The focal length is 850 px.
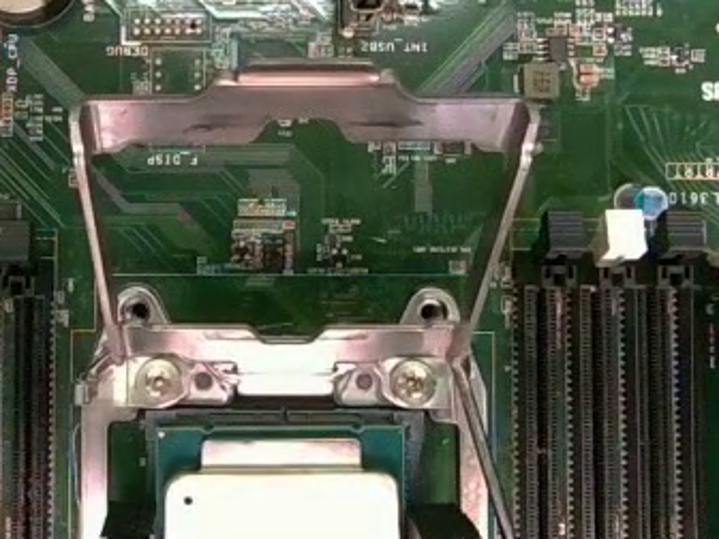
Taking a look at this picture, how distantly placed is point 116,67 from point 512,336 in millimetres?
91

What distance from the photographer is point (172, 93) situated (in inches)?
6.21

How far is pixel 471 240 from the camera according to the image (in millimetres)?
166

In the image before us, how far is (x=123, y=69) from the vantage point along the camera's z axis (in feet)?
0.52

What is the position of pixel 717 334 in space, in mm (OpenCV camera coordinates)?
(62, 11, 161)

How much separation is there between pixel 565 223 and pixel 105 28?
92 millimetres

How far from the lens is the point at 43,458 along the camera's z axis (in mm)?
154

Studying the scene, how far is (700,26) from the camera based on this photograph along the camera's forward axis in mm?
172

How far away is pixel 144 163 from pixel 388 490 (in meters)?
0.07

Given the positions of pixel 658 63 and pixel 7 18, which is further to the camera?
pixel 658 63

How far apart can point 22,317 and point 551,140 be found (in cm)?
10.6

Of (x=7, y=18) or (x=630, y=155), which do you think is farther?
(x=630, y=155)

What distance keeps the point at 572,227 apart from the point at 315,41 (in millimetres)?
59

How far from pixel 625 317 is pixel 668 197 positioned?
25 mm

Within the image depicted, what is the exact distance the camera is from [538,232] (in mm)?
167

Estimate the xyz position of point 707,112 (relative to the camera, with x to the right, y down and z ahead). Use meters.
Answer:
(0.066, -0.031, 0.172)

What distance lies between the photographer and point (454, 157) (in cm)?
16.6

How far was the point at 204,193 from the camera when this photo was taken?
0.16 m

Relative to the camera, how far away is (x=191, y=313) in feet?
0.52

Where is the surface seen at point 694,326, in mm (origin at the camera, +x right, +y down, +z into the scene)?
(61, 10, 166)
